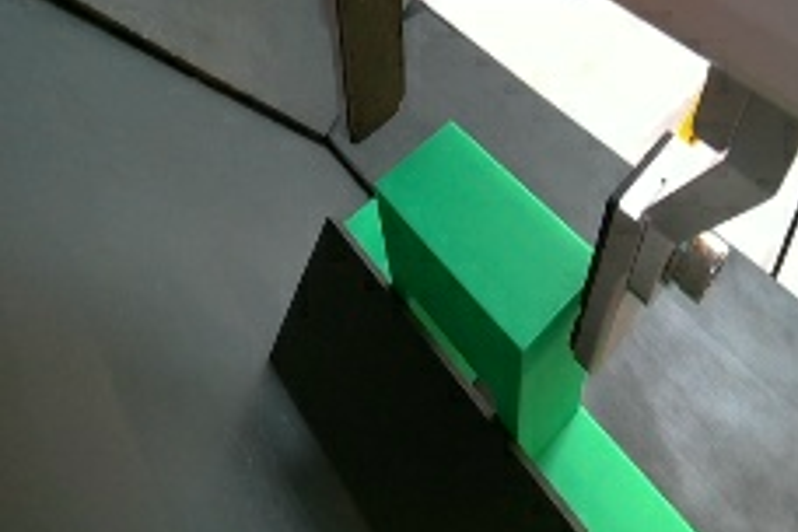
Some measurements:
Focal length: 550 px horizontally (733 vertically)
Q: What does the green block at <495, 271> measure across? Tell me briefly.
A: 4.2 centimeters or so.
